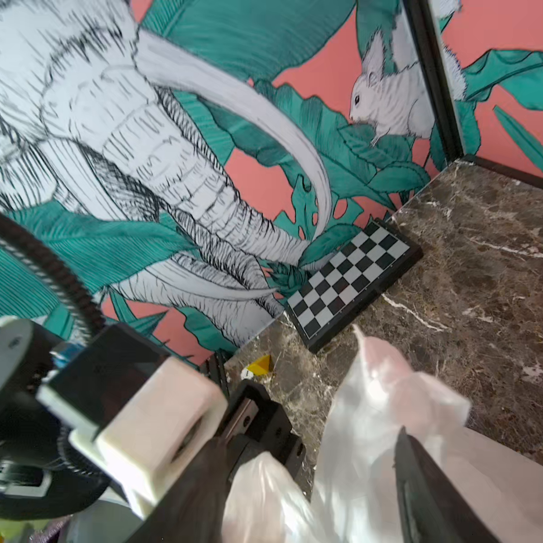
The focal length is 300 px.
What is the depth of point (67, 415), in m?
0.090
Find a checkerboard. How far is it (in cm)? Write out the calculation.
Location: (377, 257)
Endpoints: (298, 330), (401, 234)
Size in the image = sqrt((401 - 298)^2 + (330 - 234)^2) = 141 px
Actual size: about 27.5 cm
Depth = focal length * actual size / size in the image = 300 * 27.5 / 141 = 58.5 cm
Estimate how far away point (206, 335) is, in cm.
72.9
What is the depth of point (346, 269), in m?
0.637
